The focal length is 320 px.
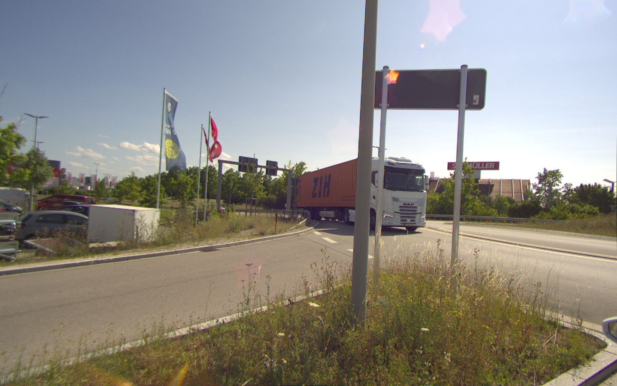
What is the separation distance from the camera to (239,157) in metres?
44.2

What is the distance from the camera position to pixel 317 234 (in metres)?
12.5

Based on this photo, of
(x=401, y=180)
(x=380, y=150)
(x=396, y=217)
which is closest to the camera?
(x=380, y=150)

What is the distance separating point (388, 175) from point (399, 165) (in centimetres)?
125

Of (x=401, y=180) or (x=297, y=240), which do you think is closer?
(x=297, y=240)

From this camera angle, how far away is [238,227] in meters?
15.6

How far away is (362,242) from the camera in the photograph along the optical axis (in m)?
10.6

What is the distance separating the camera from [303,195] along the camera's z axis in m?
28.3

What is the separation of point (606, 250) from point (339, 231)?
9014 millimetres

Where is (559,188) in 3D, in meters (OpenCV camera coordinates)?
(41.19, -1.18, 52.40)

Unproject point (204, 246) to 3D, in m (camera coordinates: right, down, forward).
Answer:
(-2.99, 1.38, 8.93)

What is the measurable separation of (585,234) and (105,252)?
21.0 m

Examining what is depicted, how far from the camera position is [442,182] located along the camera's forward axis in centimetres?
5116

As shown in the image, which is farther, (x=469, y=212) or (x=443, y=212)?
(x=469, y=212)

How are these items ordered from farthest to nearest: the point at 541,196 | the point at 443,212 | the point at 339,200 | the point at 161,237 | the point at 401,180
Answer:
1. the point at 541,196
2. the point at 443,212
3. the point at 339,200
4. the point at 401,180
5. the point at 161,237

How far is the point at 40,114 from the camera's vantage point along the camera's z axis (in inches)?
1017

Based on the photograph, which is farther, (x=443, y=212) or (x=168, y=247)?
(x=443, y=212)

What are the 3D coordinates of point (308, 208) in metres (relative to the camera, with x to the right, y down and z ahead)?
(-0.19, 1.07, 26.86)

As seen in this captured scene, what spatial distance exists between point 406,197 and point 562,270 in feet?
30.8

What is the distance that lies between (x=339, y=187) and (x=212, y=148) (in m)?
9.09

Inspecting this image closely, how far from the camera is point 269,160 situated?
47.6 metres

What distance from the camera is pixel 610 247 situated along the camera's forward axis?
36.3 ft

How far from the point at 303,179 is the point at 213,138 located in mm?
9379
